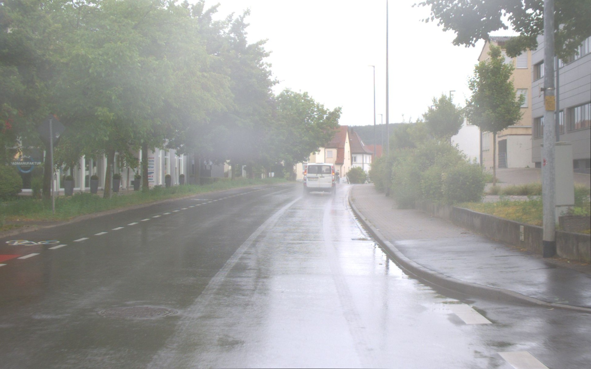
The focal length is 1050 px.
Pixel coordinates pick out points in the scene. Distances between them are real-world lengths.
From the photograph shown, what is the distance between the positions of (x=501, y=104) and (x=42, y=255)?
2339 cm

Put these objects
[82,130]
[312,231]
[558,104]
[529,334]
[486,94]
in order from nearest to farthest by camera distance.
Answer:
[529,334]
[558,104]
[82,130]
[486,94]
[312,231]

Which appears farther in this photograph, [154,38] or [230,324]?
[154,38]

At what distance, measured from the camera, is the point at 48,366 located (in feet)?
26.3

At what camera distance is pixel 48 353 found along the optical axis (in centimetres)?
852

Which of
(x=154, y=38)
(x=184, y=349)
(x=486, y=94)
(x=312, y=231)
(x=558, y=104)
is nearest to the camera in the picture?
(x=184, y=349)

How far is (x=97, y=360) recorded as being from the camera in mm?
8383

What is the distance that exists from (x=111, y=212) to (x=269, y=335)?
2184 cm

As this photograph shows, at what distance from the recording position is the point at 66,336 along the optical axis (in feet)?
31.0

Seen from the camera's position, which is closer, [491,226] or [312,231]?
[491,226]

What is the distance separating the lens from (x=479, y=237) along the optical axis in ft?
68.7

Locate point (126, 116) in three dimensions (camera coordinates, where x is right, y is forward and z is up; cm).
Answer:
(-485, 3058, 185)

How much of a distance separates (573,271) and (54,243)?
1026 centimetres

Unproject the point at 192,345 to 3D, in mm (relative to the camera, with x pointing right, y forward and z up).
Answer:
(-880, 9227, -1430)

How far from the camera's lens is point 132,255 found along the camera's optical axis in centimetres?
4258

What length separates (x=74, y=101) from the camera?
29.9 m

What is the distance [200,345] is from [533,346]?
288cm

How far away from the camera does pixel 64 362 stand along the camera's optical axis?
8.25 meters

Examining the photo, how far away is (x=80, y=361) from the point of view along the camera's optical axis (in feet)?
27.4

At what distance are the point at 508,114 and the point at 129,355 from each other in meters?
30.2

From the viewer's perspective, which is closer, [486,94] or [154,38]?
[154,38]

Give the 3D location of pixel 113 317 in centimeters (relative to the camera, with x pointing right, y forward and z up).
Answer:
(-184, 1077, -139)

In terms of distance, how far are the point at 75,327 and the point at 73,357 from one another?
1.50 meters
